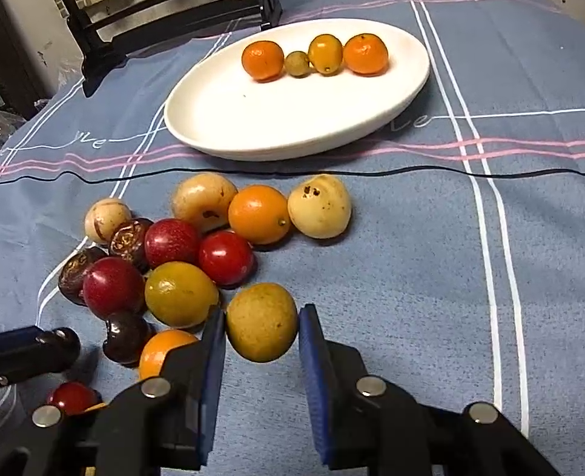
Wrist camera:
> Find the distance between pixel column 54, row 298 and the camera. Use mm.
244 millimeters
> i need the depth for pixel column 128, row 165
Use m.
0.346 meters
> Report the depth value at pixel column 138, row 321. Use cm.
20.2 centimeters
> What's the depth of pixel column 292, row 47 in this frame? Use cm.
39.6 centimeters
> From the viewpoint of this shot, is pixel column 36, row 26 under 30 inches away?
nope
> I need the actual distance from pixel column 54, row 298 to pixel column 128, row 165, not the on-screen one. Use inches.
6.3 inches
